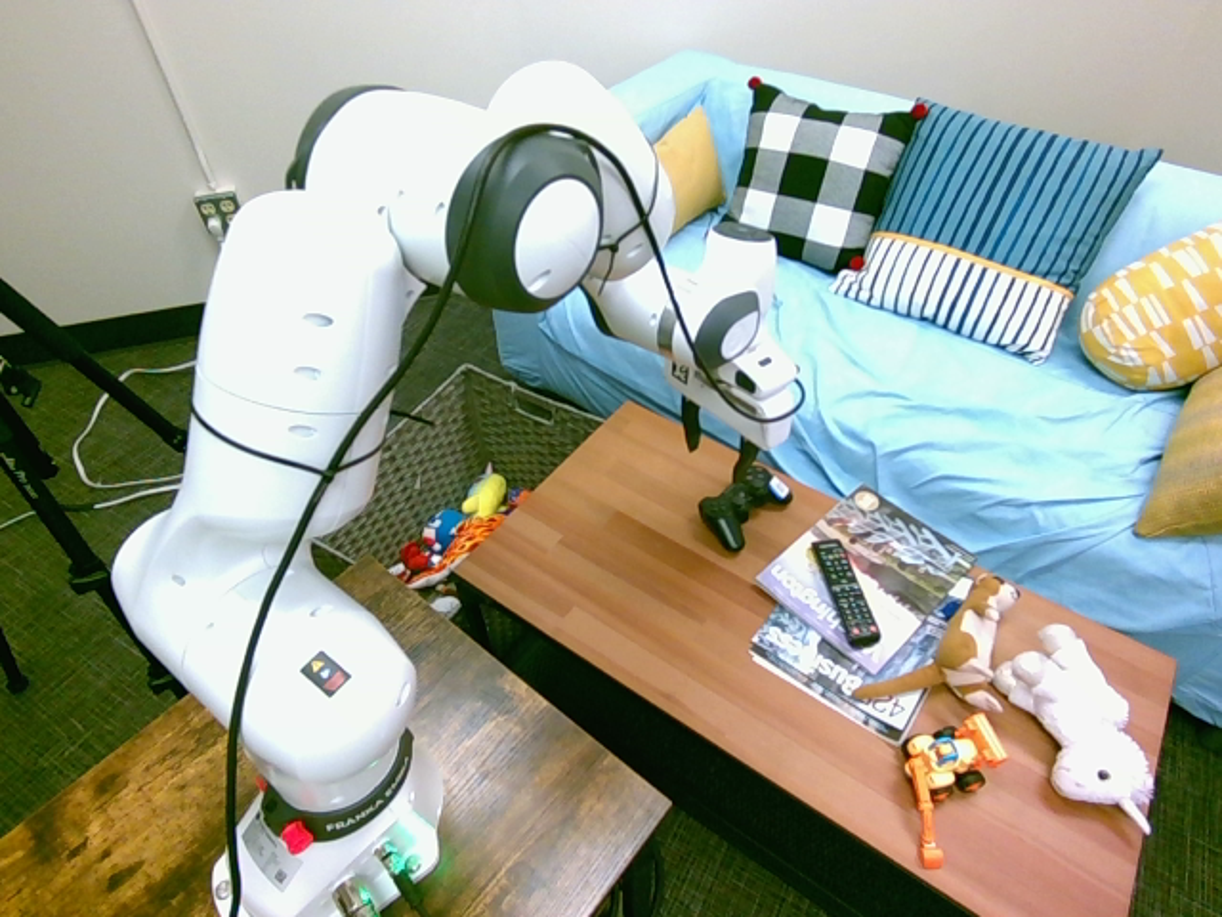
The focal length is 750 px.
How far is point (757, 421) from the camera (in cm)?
91.3
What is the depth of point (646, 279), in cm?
80.5
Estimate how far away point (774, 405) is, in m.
0.883
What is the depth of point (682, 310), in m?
0.776
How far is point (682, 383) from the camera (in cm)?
100.3
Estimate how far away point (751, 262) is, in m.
0.800
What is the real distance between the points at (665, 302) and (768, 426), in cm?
21.1
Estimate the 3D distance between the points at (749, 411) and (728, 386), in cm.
4.1
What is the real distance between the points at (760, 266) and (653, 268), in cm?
11.5
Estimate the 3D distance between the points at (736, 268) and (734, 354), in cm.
9.0
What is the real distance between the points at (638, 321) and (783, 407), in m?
0.213
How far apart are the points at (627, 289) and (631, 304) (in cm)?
1.7
